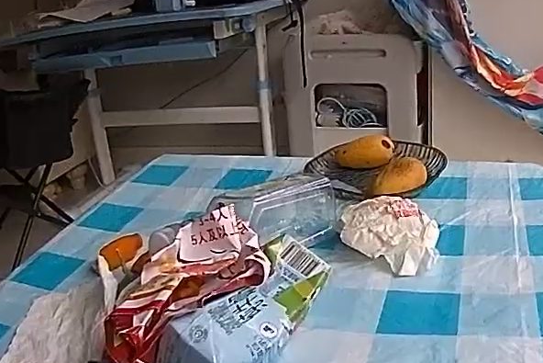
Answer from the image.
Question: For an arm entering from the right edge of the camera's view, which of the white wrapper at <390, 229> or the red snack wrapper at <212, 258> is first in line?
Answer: the white wrapper

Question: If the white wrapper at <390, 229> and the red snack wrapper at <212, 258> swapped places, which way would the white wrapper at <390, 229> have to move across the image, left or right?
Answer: left

